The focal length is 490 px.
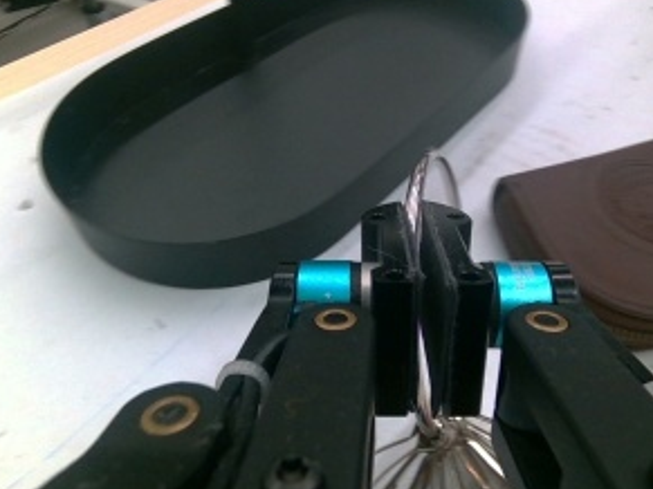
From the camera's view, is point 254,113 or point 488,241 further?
point 254,113

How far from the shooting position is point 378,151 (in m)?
0.25

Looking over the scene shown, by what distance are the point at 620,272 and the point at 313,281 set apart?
5.17 inches

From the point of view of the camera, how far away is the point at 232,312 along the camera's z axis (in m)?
0.20

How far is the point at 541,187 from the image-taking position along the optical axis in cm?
19.6

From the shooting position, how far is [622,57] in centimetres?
30.0

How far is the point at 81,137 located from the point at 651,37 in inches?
14.26

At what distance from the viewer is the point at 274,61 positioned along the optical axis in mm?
310

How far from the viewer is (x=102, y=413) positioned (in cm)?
17.6

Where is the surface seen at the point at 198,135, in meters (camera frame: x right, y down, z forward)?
(-0.068, -0.059, 0.268)

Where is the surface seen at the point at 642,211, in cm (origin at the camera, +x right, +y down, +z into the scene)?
(12.7, -1.3, 18.5)

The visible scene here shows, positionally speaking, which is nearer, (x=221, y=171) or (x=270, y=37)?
(x=221, y=171)

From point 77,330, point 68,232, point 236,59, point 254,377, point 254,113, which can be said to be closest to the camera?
point 254,377

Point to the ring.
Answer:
[429, 196]

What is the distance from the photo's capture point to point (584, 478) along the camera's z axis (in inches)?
1.94

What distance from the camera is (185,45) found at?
28.5 centimetres

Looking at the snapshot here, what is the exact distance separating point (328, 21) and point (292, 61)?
2.18 inches

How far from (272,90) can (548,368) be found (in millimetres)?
260
